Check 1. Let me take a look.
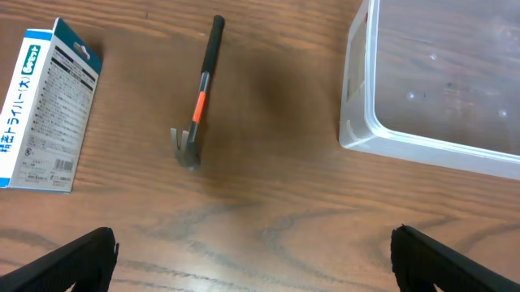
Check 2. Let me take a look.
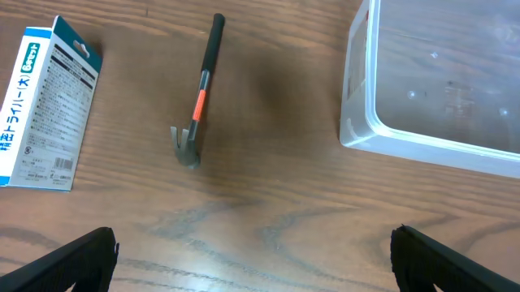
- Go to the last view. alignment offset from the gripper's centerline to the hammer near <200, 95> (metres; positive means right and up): (-0.06, 0.00)
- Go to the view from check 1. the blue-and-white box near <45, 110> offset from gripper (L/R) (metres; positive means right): -0.18
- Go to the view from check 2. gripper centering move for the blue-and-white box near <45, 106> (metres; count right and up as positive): (-0.18, 0.01)
